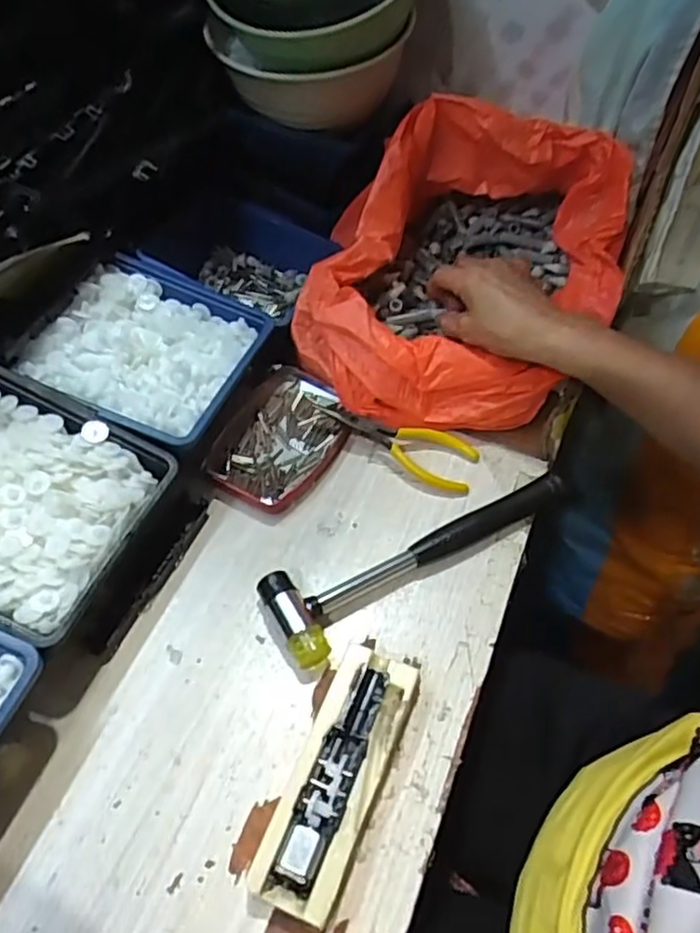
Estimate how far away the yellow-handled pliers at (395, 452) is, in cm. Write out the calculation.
Opposite edges: (315, 407), (479, 460)
Physical size across the view ~ 12.8 cm
Apparent size = sqrt((479 - 315)**2 + (460 - 407)**2) = 172 px
Focal length ~ 690 px
Distance from the camera = focal length * physical size / apparent size = 690 * 12.8 / 172 = 51.3 cm
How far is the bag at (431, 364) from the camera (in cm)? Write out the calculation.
Opposite edges: (302, 286), (623, 284)
Physical size across the view ~ 24.6 cm
Apparent size = sqrt((623 - 302)**2 + (286 - 284)**2) = 321 px
Distance from the camera = focal length * physical size / apparent size = 690 * 24.6 / 321 = 52.9 cm
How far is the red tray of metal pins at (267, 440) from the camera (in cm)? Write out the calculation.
Opposite edges: (324, 386), (236, 498)
Physical size across the view ~ 10.7 cm
Apparent size = sqrt((324 - 236)**2 + (498 - 386)**2) = 142 px
Distance from the camera = focal length * physical size / apparent size = 690 * 10.7 / 142 = 52.0 cm
